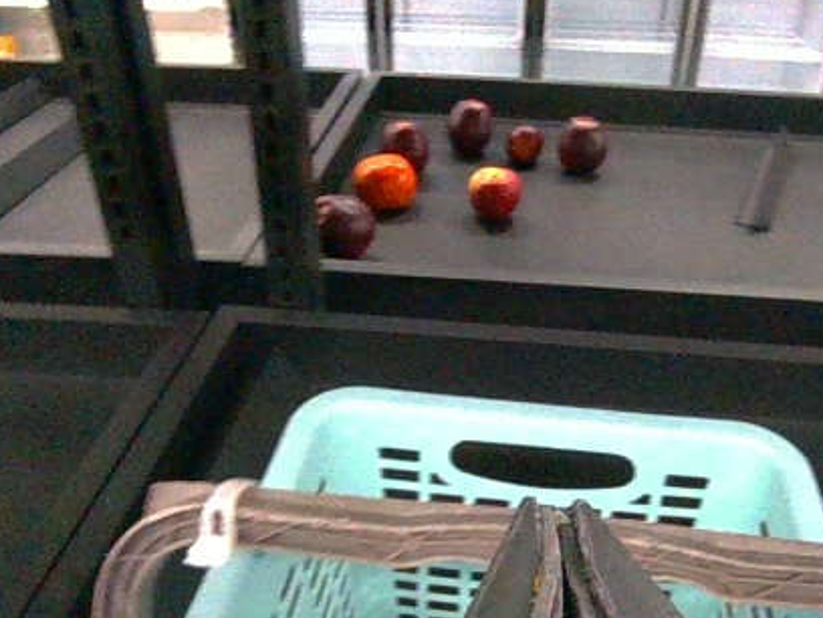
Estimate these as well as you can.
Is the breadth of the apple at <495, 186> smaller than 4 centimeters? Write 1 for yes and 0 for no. 0
